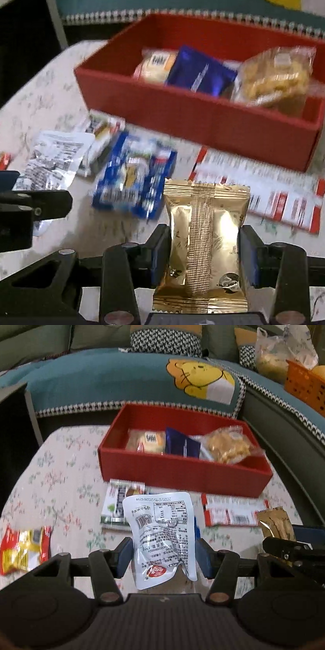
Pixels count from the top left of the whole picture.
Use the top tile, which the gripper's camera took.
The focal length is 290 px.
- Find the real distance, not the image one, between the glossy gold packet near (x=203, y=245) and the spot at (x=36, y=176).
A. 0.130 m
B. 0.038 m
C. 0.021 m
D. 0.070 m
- A
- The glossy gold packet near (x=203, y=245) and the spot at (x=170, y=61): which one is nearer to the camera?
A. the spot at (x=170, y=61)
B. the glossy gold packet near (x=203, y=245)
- B
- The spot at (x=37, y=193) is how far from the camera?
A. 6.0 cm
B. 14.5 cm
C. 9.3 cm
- B
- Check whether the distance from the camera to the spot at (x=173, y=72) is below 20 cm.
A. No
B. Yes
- A
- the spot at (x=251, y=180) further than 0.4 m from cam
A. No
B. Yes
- A
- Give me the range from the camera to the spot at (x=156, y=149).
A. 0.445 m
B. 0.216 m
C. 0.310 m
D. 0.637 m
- C
